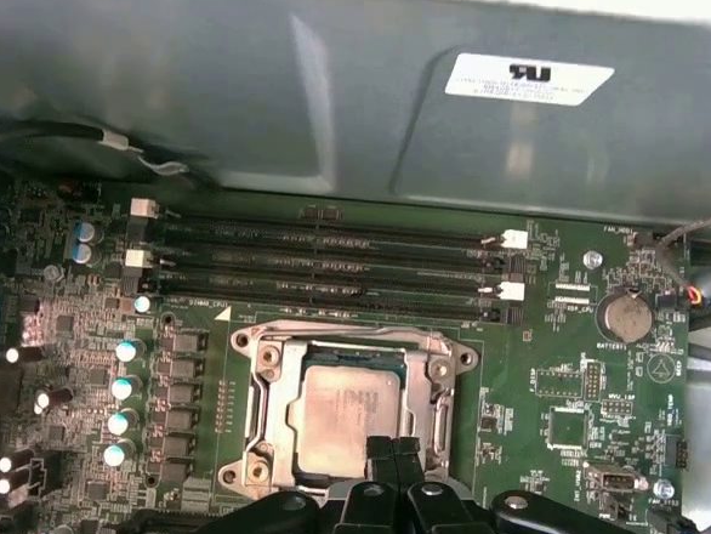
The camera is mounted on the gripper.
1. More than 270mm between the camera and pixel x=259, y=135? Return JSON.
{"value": false}
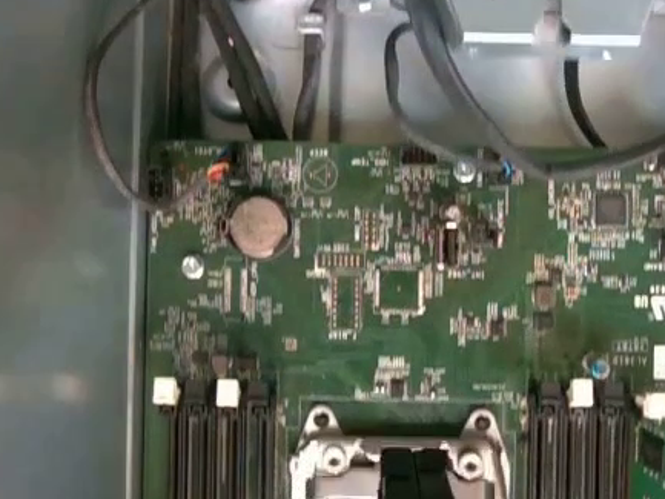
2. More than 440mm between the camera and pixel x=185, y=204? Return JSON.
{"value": false}
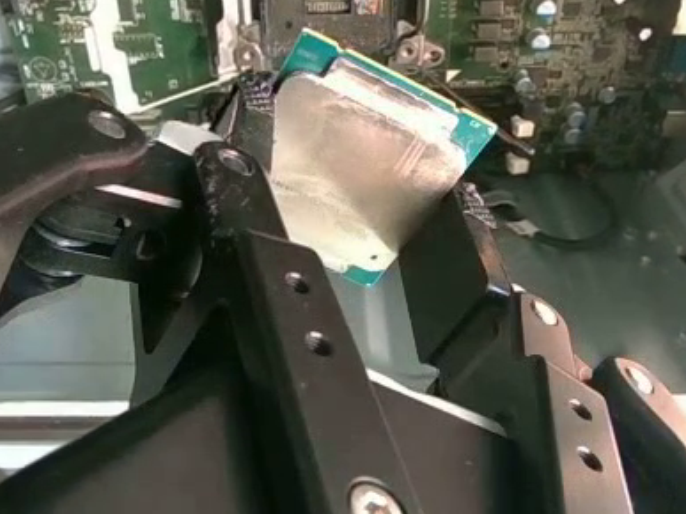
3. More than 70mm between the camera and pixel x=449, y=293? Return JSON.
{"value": true}
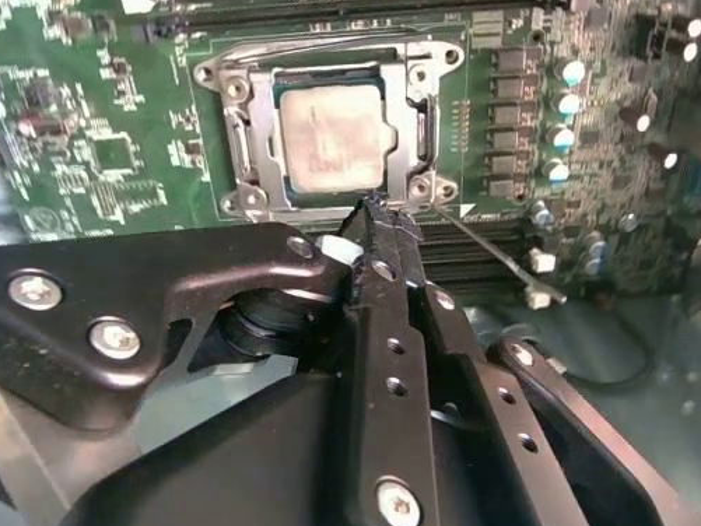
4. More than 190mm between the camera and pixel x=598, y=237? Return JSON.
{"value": true}
